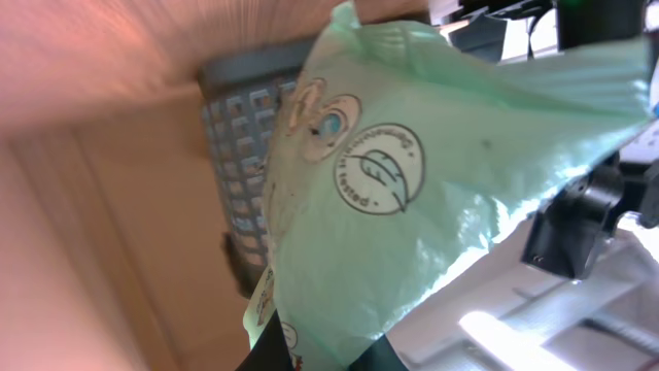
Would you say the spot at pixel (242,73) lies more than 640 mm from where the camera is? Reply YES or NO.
NO.

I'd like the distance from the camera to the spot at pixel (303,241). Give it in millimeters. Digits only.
82

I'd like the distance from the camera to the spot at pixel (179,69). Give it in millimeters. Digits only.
361

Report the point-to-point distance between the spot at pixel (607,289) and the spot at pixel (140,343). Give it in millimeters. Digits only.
3170

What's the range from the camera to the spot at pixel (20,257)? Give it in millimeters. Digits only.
568

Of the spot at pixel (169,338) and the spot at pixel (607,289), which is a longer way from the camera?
spot at pixel (607,289)

